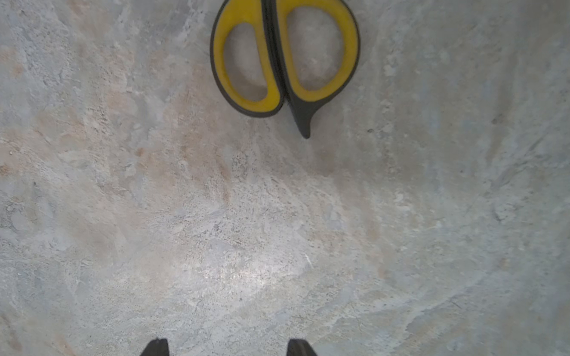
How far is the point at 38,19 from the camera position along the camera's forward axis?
13.7 cm

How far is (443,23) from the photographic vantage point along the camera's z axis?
0.15m

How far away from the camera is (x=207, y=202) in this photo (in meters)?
0.16

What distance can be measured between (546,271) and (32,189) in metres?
0.29

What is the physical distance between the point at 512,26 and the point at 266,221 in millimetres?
140

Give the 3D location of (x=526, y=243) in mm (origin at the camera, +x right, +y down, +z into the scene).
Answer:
(119, 31, 173)

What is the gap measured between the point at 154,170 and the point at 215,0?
0.295 ft

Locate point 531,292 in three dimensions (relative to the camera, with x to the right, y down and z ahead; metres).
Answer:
(0.125, 0.056, 0.178)

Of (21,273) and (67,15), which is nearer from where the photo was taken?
(67,15)

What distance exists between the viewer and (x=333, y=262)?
0.563 feet

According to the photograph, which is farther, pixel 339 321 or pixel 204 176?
pixel 339 321

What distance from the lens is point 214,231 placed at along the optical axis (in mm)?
165

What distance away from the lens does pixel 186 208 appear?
0.16m

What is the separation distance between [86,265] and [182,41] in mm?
143

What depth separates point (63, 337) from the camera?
0.18 metres

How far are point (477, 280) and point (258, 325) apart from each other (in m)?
0.12

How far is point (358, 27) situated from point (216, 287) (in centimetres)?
15.2

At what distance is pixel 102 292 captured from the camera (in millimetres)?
170

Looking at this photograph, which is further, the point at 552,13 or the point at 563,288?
the point at 563,288

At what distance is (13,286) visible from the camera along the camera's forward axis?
6.58 inches

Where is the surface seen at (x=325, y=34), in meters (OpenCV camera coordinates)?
(0.018, -0.065, 0.148)
